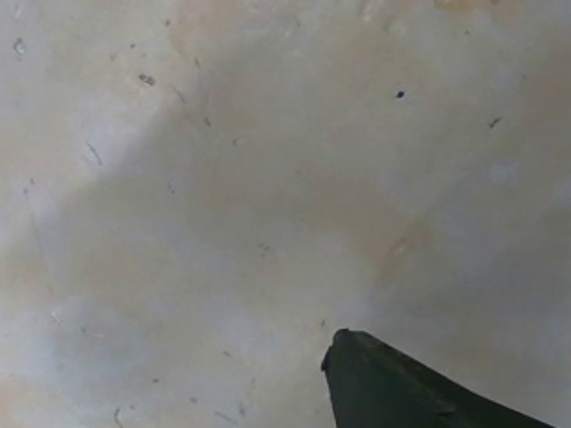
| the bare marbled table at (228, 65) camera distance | 15.3 cm |
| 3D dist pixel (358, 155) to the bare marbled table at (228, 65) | 3.0 cm |
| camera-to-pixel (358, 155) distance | 15.5 cm |
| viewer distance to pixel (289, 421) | 17.4 cm |
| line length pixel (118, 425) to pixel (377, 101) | 9.4 cm |
